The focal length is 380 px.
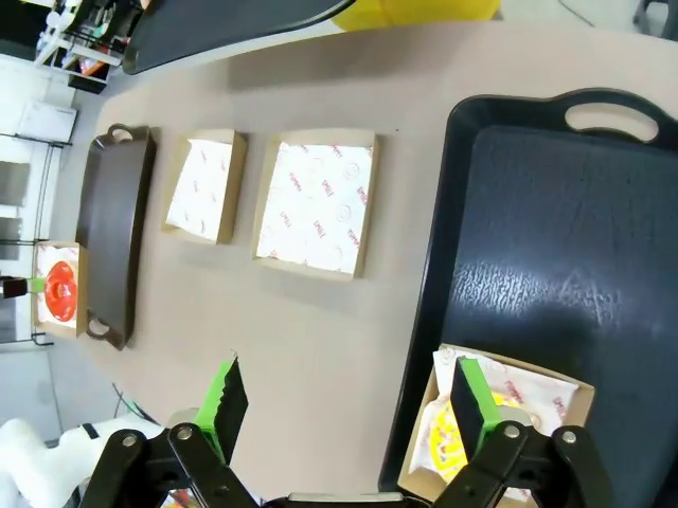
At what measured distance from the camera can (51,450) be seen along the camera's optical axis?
547 millimetres

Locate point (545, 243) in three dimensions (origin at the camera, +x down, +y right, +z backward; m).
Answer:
(-0.015, 0.168, -0.286)

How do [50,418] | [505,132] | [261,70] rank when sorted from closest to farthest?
[505,132]
[261,70]
[50,418]

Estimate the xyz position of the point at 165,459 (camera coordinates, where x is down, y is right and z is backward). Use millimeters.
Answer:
(52, -46, -86)

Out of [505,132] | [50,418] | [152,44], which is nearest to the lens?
[505,132]

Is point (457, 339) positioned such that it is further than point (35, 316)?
No

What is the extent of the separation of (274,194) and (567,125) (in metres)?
0.314

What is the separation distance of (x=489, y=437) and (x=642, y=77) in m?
0.349

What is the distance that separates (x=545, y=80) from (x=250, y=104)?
35.6 centimetres

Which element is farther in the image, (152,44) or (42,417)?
(42,417)

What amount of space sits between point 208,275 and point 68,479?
0.558 m

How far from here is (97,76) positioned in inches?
94.46

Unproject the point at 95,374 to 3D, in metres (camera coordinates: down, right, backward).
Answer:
(0.838, -1.837, -2.409)

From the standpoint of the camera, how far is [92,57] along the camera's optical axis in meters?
2.099

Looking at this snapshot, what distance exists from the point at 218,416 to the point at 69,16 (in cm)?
288.1

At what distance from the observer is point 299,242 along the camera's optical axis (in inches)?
16.32

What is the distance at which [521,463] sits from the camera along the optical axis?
0.273 feet

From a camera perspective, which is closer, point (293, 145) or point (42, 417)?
point (293, 145)

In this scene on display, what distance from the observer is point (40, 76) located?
8.551ft

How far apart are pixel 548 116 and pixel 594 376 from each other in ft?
0.717

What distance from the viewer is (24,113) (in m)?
2.537

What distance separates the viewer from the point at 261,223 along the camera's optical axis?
0.438 metres

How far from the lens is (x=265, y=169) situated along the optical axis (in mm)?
424
